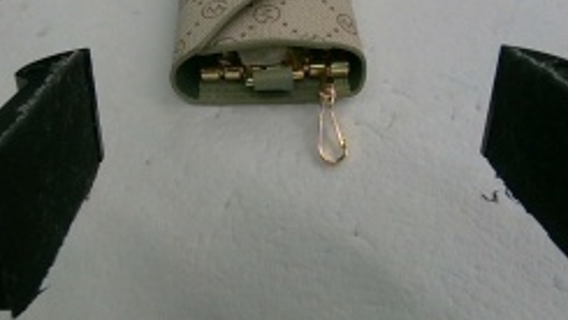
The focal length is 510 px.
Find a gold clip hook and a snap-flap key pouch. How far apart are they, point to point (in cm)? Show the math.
Gold clip hook: pixel (325, 93), depth: about 16.3 cm
Snap-flap key pouch: pixel (267, 49), depth: about 15.7 cm
Offset across the image: about 2.3 cm
Depth offset = 16.3 - 15.7 = 0.6 cm
Distance = sqrt(offset across the image^2 + depth offset^2) = sqrt(2.3^2 + 0.6^2) = 2.4 cm
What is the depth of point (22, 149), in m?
0.075
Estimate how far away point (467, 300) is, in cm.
12.7
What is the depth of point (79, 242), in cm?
13.9
